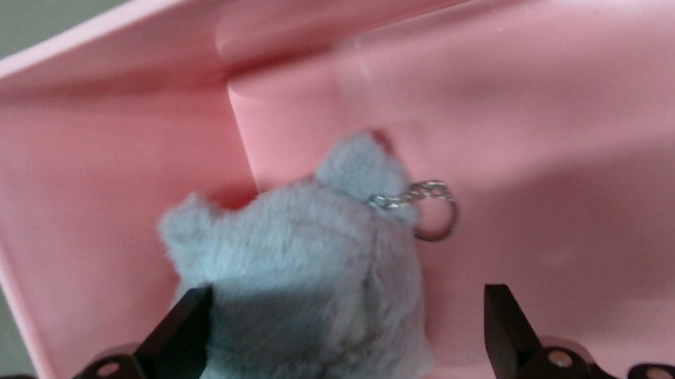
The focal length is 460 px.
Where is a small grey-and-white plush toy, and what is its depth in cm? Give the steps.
Location: (312, 272)
Edge pixels: (213, 305), (417, 261)
Size in pixels = sqrt((417 - 213)^2 + (305 - 261)^2) = 209 px
Physical size ≈ 7.0 cm
Depth = focal length * physical size / size in pixels = 460 * 7.0 / 209 = 15.4 cm
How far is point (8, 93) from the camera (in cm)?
12.6
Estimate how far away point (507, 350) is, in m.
0.121
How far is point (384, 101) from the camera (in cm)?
17.6
